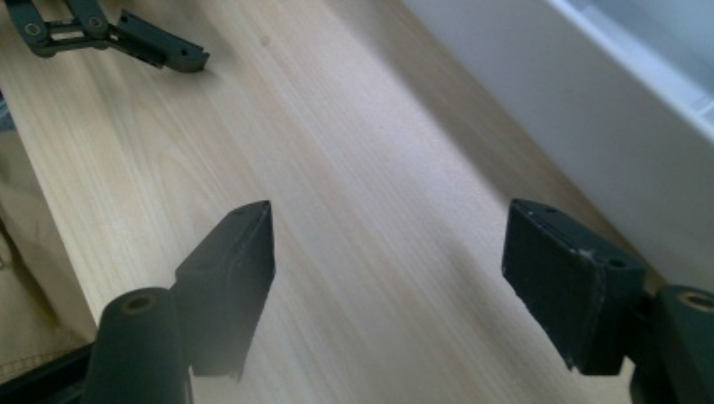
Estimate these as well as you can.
(1) closest to cam between the box wall at [571, 110] and the surface at [273, 160]? Tell me briefly.
Solution: The box wall at [571, 110] is nearer.
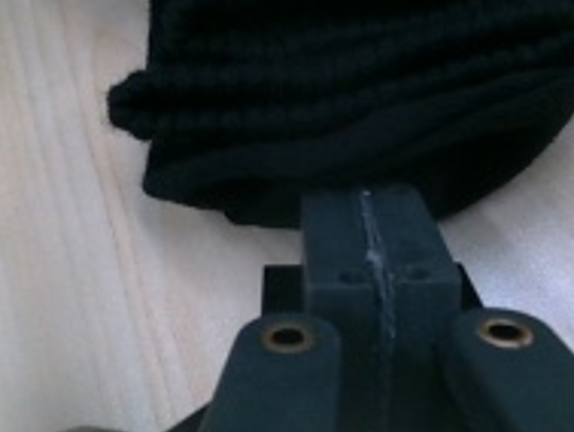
(2) closest to cam between the surface at [4, 165] and the surface at [481, 150]? Tell me briefly.
Solution: The surface at [481, 150] is nearer.
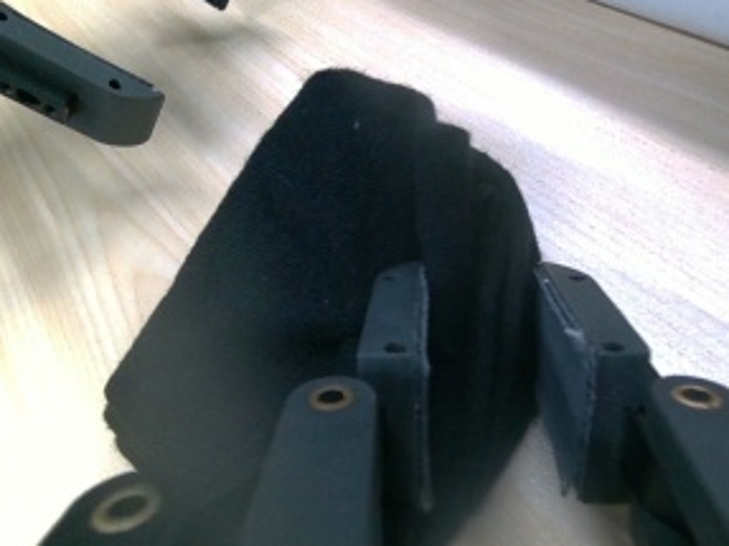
(3) closest to cam between the surface at [128, 168] and the black cloth at [313, 290]? Tell me briefly.
Solution: The black cloth at [313, 290] is nearer.
